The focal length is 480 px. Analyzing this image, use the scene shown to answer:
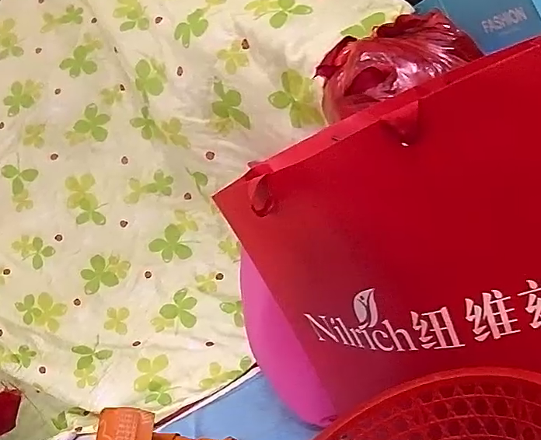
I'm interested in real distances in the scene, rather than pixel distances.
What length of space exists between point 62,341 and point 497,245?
41.82 inches

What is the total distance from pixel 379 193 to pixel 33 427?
121.7 centimetres

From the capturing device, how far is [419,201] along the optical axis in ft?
0.990

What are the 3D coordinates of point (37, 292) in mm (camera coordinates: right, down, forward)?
(-594, 170, 1114)

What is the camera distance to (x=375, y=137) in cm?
29.6

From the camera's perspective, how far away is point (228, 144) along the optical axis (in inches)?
35.79

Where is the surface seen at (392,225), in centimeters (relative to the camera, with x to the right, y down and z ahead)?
(8.2, 0.0, 31.8)

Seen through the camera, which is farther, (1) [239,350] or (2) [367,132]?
(1) [239,350]

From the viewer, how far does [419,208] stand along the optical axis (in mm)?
304

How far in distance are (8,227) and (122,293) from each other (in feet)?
1.200

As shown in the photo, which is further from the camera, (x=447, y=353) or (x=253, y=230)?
(x=253, y=230)

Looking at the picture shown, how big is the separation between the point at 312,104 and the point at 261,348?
1.190 ft

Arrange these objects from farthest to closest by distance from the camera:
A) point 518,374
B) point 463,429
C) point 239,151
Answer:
1. point 239,151
2. point 463,429
3. point 518,374

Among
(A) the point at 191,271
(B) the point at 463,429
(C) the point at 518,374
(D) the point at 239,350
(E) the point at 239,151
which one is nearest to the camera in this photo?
(C) the point at 518,374

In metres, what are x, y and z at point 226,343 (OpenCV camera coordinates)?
(-0.095, 0.270, 1.024)

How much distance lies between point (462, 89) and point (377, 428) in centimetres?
24.4

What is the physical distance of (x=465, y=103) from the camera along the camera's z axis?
10.37 inches

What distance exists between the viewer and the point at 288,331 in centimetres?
58.4

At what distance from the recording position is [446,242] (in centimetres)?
30.5

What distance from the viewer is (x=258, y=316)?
64.8 cm

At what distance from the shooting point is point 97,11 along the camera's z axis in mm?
1043

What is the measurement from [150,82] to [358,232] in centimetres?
75.2

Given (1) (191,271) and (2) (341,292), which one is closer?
(2) (341,292)
